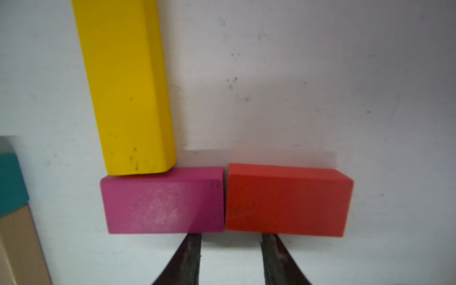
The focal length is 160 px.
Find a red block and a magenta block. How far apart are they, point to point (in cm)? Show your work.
Red block: at (287, 199), depth ~ 7.6 cm
Magenta block: at (162, 199), depth ~ 8.0 cm
Gap across the image ~ 6.1 cm
Depth gap = 8.0 - 7.6 = 0.4 cm
Distance = sqrt(gap across the image**2 + depth gap**2) = sqrt(6.1**2 + 0.4**2) = 6.1 cm
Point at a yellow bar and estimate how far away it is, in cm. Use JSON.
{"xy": [128, 86], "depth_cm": 7.0}
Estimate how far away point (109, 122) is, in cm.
7.3
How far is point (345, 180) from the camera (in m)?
0.074
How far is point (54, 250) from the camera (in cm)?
9.9
